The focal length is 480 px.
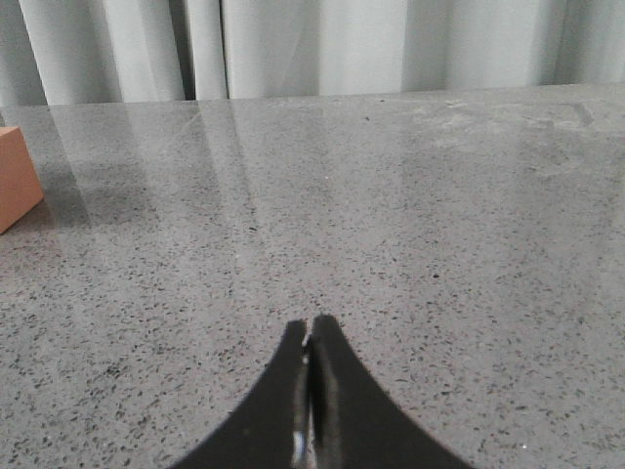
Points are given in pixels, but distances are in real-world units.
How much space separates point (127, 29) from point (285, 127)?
0.263 metres

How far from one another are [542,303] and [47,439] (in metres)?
0.226

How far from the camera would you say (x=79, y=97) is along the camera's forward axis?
67.1 centimetres

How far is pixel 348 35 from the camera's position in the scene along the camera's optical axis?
1.969 feet

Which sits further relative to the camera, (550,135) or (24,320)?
(550,135)

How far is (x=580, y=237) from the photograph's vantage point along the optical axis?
290mm

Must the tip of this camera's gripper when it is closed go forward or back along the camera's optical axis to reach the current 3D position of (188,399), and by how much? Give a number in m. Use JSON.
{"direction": "forward", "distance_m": 0.083}

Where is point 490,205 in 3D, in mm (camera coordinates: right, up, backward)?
(125, 12, -334)

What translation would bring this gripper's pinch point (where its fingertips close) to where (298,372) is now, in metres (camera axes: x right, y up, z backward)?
(-0.005, 0.005, 0.030)

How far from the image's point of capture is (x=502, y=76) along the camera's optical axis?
0.610 m

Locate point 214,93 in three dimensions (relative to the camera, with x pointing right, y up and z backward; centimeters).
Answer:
(-12.7, 17.3, -64.3)

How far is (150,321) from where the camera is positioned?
244 millimetres

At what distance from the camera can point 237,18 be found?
23.35 inches

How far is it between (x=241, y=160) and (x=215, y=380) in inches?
10.45

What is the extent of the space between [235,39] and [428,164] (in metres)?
0.330

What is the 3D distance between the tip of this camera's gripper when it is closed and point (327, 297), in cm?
13.8

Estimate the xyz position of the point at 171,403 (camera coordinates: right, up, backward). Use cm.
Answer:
(-5.6, -7.3, -19.8)

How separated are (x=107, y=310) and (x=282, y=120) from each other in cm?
33.8

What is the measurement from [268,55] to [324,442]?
59.7cm

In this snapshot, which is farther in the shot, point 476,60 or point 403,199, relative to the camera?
point 476,60

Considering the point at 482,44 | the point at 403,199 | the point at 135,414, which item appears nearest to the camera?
the point at 135,414

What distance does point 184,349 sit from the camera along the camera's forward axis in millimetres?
225

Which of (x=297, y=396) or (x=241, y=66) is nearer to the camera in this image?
(x=297, y=396)

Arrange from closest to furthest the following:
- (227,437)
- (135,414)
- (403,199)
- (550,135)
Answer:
1. (227,437)
2. (135,414)
3. (403,199)
4. (550,135)

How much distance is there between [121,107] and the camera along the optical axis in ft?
2.061

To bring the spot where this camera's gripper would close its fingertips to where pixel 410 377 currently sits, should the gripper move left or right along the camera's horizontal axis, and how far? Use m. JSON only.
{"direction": "right", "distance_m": 0.040}

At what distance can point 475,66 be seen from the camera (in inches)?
24.10
